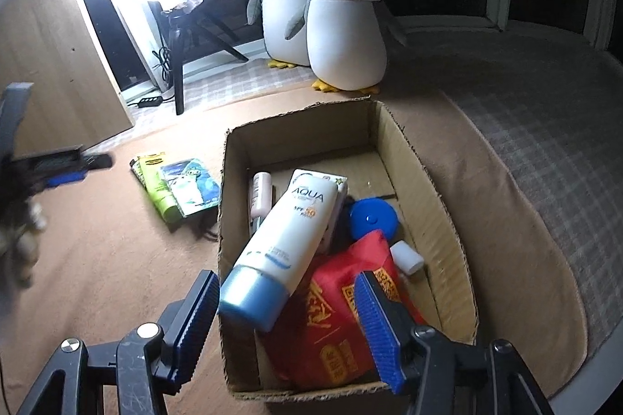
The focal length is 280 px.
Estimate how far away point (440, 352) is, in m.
0.06
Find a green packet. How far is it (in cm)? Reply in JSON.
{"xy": [146, 165], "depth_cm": 35.9}
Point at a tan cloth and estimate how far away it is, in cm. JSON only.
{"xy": [110, 266], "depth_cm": 29.7}
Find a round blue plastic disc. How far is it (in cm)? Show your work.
Pixel: (369, 215)
Endpoints: (349, 218), (397, 219)
Apparent size = sqrt((397 - 349)^2 + (219 - 218)^2) = 48 px
Actual size: about 4.4 cm
Distance = focal length * actual size / apparent size = 280 * 4.4 / 48 = 25.7 cm
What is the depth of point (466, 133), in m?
0.30
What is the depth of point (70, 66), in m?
0.37
